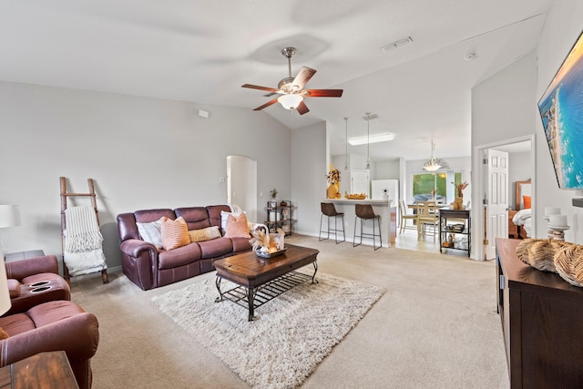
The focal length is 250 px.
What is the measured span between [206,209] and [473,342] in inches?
163

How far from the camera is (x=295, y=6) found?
2359 mm

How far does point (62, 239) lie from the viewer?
11.0 ft

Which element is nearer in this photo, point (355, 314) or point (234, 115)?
point (355, 314)

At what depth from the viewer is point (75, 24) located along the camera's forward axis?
2.33 meters

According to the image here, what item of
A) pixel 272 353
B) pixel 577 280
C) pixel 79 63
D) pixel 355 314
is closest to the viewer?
pixel 577 280

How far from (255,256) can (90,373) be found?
5.67ft

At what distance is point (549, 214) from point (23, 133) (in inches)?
221

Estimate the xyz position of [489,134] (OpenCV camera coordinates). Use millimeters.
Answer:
(3046, -924, 3828)

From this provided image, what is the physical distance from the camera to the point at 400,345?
78.7 inches

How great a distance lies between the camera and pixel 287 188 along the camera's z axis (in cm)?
680

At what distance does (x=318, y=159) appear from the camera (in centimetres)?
629

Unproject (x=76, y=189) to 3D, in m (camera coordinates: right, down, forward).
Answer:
(-3.07, -0.08, 3.56)

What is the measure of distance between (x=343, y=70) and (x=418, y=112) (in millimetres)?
2145

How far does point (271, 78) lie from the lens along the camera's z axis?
396cm

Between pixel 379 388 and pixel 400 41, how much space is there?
3.50 meters

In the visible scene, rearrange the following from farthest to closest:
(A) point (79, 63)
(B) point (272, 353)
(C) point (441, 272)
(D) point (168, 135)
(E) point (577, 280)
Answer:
(D) point (168, 135)
(C) point (441, 272)
(A) point (79, 63)
(B) point (272, 353)
(E) point (577, 280)

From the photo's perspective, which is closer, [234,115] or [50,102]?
[50,102]

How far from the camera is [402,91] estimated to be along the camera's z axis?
4406 mm

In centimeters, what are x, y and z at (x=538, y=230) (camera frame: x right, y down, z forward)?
(296, 44, 298)

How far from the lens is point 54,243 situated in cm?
339

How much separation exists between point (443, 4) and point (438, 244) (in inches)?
179
